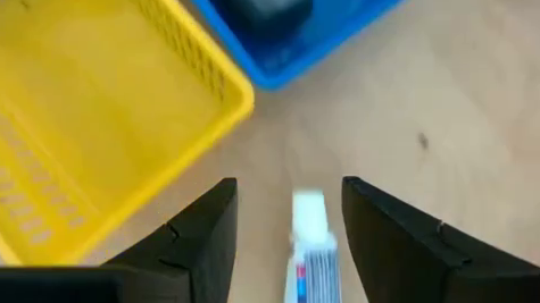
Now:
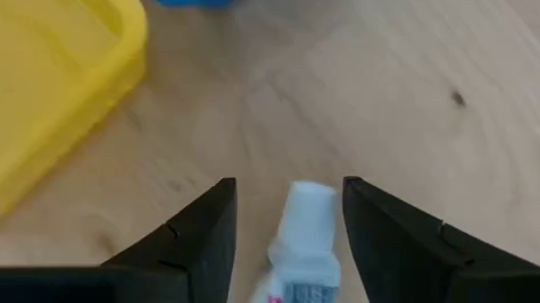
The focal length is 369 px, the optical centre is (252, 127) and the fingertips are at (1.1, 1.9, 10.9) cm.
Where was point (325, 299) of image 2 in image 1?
[331, 260]
